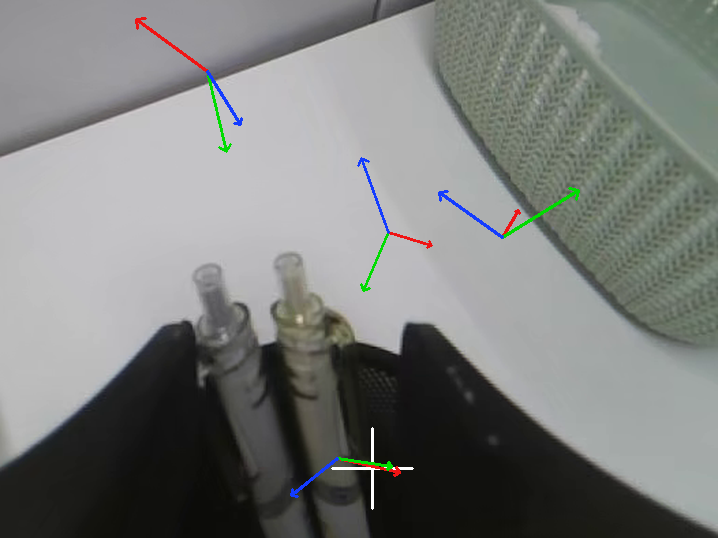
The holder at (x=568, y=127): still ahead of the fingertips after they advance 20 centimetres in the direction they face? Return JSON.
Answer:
{"result": false}
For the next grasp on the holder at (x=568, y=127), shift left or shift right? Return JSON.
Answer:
{"result": "right"}
